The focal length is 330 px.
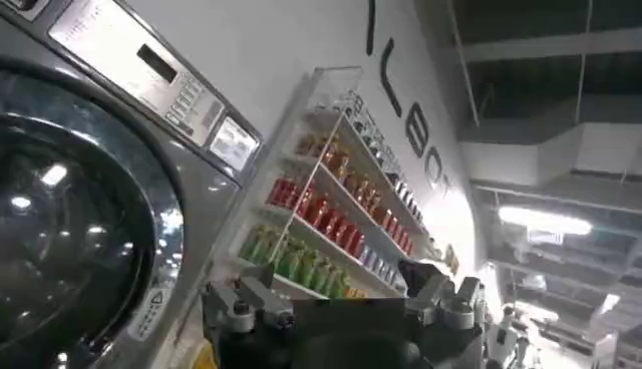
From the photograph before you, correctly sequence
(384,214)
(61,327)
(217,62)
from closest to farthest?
(61,327)
(217,62)
(384,214)

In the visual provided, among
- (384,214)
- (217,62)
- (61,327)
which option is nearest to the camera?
(61,327)

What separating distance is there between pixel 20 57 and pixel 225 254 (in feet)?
4.899

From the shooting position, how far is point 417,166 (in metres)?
4.147

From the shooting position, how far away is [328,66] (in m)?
2.413

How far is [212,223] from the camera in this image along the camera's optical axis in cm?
74.7

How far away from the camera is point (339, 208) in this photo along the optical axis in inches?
91.92

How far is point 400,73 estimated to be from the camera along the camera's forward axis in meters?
3.399

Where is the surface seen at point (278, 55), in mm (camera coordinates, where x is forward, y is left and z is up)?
(1993, 280, 814)

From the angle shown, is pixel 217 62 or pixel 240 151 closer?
pixel 240 151

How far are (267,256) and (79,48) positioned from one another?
1.399 metres

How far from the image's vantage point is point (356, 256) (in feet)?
8.393

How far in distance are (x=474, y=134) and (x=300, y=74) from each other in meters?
3.770

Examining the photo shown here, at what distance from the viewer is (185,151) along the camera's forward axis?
657 mm

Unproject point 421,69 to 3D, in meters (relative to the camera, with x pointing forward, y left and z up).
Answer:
(3.857, -1.128, 1.412)

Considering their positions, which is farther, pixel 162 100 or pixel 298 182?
pixel 298 182

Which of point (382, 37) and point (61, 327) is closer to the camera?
point (61, 327)

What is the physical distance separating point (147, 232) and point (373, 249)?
250.0cm

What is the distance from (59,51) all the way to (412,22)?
3.635 m

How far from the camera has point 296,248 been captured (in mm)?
1945

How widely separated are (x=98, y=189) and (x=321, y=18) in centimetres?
209.7

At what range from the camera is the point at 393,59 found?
3.233 meters

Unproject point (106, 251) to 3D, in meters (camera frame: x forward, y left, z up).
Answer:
(0.621, 0.412, -0.113)
